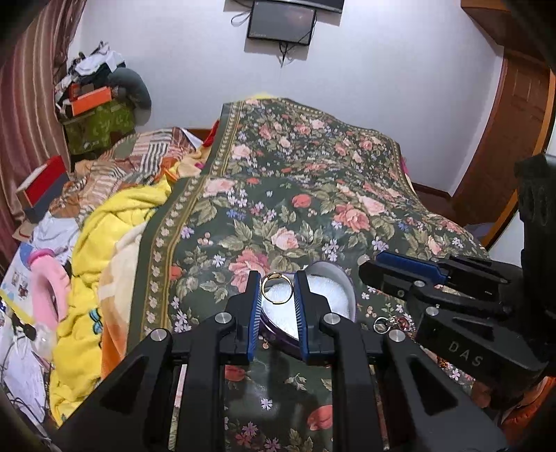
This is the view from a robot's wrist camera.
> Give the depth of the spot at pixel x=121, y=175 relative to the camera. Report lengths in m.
around 0.593 metres
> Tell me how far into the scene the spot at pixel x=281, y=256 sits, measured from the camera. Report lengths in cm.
around 24.7 centimetres
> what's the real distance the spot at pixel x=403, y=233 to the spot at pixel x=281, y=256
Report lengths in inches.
around 7.9 inches
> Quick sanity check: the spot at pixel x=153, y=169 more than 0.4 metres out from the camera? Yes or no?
yes
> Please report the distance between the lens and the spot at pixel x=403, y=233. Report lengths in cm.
around 29.6 centimetres
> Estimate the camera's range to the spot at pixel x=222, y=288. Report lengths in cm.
around 20.6 centimetres
